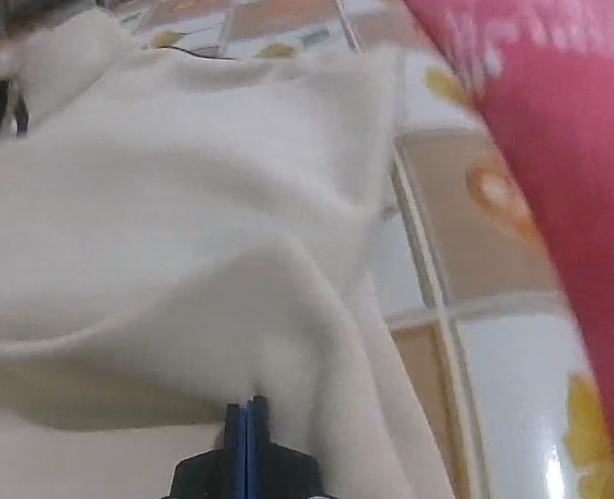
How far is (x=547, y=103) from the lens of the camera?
0.215 meters

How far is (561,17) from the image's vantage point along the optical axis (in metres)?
0.279

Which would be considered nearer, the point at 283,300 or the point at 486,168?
the point at 283,300

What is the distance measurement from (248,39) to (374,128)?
0.745ft

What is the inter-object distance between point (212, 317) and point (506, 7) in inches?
12.17

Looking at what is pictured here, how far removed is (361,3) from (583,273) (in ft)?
1.077

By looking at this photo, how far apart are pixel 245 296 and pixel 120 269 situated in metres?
0.056

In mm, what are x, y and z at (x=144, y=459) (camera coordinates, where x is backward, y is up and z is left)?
(-125, -62, 47)

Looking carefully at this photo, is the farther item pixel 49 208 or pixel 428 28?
pixel 428 28

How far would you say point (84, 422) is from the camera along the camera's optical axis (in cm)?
13.5

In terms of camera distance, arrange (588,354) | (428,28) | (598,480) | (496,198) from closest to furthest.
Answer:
(598,480) < (588,354) < (496,198) < (428,28)

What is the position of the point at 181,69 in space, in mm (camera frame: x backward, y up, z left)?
(-307, 127, 84)

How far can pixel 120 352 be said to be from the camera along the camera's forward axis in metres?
0.137

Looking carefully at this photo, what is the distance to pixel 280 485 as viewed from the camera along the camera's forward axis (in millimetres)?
84

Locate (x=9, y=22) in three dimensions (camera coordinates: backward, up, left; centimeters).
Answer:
(-122.2, 79.3, 94.3)

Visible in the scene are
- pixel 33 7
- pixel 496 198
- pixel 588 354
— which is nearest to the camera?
pixel 588 354

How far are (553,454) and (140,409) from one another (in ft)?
0.410

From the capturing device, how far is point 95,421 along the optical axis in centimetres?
13.5

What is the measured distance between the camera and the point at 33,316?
151 mm

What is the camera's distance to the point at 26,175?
22.5 cm

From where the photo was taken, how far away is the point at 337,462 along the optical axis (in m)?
0.104

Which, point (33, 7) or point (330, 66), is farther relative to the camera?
point (33, 7)

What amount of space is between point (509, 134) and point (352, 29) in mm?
178
